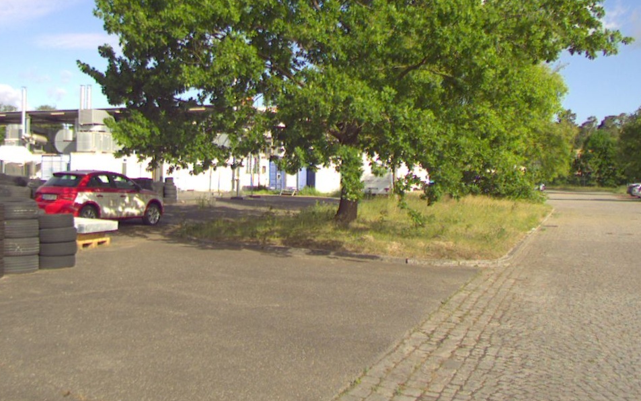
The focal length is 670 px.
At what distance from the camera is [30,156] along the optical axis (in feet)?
195

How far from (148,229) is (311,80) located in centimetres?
668

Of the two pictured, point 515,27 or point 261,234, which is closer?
point 515,27

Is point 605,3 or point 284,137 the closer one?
point 284,137

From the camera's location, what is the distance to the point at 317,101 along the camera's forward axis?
12.1 m

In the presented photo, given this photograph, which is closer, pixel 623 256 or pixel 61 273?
pixel 61 273

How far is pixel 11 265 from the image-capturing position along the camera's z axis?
9003 mm

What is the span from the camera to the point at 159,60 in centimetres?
1390

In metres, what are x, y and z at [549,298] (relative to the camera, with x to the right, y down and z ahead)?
(2.94, 1.22, 9.35)

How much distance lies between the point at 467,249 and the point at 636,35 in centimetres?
481

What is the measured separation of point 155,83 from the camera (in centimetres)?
1378

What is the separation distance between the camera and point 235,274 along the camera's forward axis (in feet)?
31.5

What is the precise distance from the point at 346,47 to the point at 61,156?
50.9 metres

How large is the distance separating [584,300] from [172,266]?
5644 millimetres

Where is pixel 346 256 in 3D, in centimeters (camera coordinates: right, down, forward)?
(45, 101, 1276)

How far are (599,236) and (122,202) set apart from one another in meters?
13.5

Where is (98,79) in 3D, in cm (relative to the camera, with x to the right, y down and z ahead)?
(-461, -242, 1333)

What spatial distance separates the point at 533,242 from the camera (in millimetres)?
18054

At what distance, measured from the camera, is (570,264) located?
43.2 ft

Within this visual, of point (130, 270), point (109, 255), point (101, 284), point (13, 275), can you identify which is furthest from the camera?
point (109, 255)

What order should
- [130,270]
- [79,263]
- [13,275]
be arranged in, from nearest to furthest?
1. [13,275]
2. [130,270]
3. [79,263]

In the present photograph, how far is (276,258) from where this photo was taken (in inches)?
470

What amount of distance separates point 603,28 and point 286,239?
698cm
